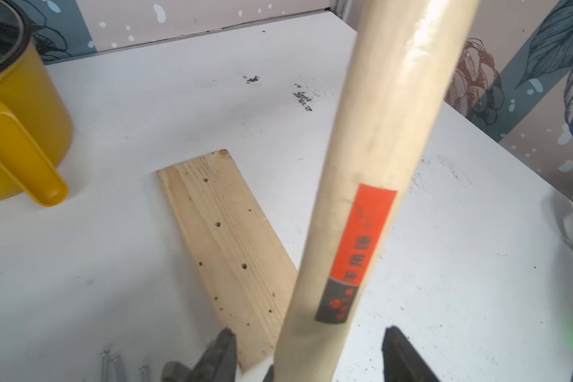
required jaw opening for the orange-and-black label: 13 mm
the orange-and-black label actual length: 57 mm
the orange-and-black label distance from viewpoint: 95 mm
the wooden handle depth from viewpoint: 75 mm
